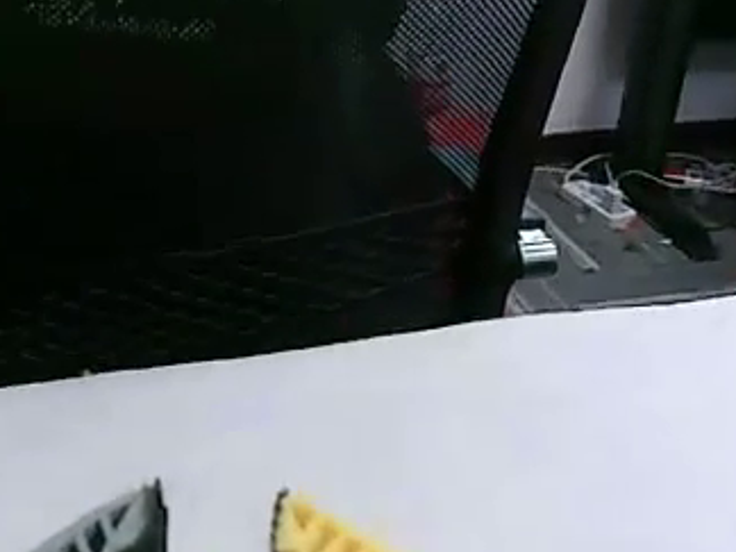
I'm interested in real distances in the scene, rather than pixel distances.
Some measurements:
the spot at x=214, y=23 / the spot at x=53, y=157 distance: 13.0 cm
Euclidean the spot at x=287, y=132–the spot at x=475, y=78: 12.5 cm
line length the spot at x=578, y=430 to the spot at x=130, y=350: 36.3 cm
the spot at x=287, y=132 z distance from camera: 63.3 cm
the spot at x=214, y=23/the spot at x=130, y=350 farther from lens: the spot at x=130, y=350
